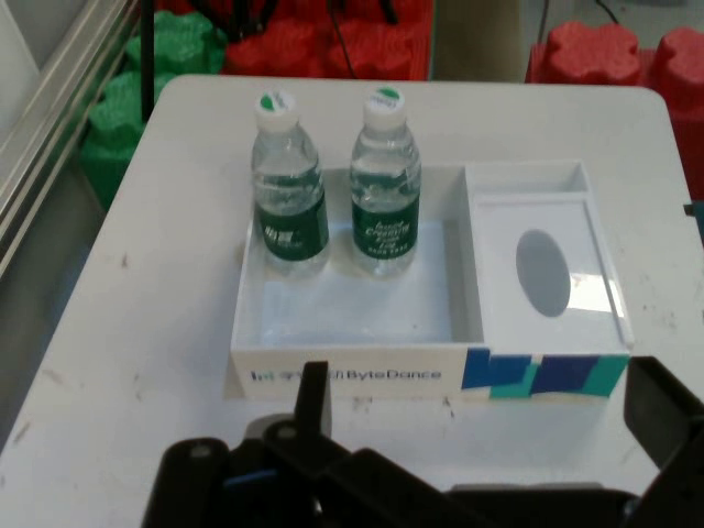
Operator: how far is it the surface at column 542, row 63 to the surface at column 248, row 320
[cm]
Robot: 63.1 centimetres.
Operator: How far apart are the surface at column 384, row 64 and the surface at column 156, row 426 in real space, point to point in cm?
Robot: 59.3 centimetres.
Operator: I'd like the distance from the camera to the surface at column 248, row 320. [cm]
Robot: 55.2 centimetres.
Operator: Who's farther from the camera here, the surface at column 384, row 64 or the surface at column 156, row 426?
Robot: The surface at column 384, row 64.
